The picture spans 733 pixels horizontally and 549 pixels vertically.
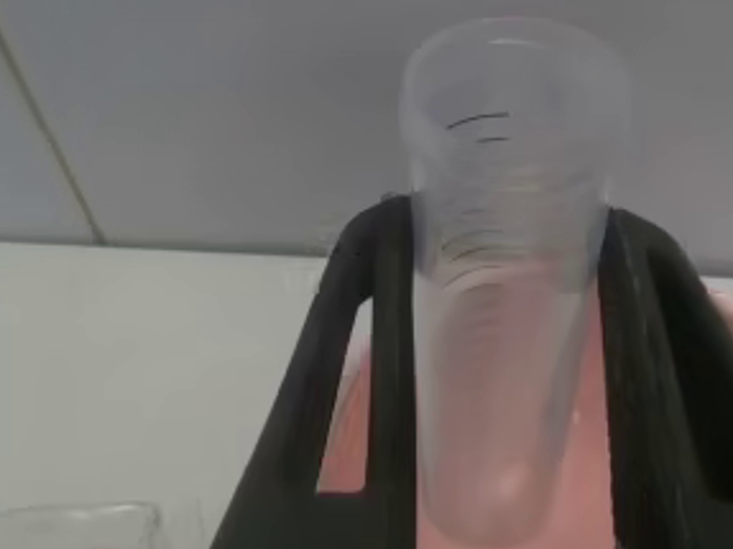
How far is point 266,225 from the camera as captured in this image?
36.9cm

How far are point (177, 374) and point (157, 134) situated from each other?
0.10m

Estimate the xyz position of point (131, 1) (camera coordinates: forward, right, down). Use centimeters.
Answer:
(29.1, -8.0, -9.4)

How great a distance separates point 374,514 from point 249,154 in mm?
272

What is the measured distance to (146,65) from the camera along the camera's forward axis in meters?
0.31

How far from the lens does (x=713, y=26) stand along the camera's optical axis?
10.16 inches

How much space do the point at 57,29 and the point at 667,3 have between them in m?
0.21

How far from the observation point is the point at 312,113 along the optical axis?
1.033 ft

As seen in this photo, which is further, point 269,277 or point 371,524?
point 269,277

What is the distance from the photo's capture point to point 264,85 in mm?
309

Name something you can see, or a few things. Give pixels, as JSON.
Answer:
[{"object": "tube", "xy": [506, 315]}]

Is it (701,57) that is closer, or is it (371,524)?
(371,524)

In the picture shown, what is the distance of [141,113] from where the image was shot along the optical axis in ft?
1.08

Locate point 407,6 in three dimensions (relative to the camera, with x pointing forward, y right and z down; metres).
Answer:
(0.273, 0.014, -0.088)

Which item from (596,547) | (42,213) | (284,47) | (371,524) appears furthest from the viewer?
(42,213)

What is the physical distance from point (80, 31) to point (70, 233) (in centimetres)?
11.7

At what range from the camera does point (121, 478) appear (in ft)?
1.03

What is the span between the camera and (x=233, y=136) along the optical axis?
0.33m
